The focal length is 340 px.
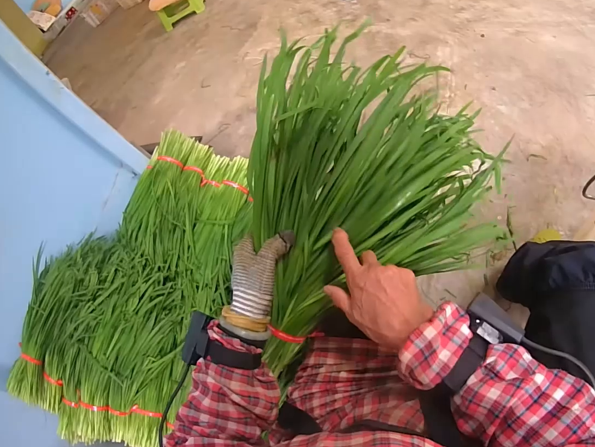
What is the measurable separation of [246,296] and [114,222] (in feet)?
2.73

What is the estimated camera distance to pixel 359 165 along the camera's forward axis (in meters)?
0.39

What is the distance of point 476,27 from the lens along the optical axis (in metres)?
1.14

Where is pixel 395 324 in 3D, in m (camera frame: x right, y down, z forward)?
(0.096, 0.101, 0.316)

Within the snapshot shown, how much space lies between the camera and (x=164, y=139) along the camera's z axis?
925mm

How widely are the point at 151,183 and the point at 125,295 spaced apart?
1.011 feet

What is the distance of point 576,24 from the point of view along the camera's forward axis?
96.9cm

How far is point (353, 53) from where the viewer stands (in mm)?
1213

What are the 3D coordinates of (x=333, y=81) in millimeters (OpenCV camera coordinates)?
(36, -159, 352)

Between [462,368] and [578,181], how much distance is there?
0.88 m

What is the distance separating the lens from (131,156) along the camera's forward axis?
41.13 inches

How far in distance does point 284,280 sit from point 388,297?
0.464ft

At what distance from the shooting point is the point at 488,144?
884 millimetres

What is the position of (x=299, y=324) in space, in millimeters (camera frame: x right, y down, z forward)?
(0, 133, 433)

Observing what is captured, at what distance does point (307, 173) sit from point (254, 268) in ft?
0.41

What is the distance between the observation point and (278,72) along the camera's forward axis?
362 millimetres

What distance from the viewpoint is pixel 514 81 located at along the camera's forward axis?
0.96m

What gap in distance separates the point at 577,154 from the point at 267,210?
1.02 m
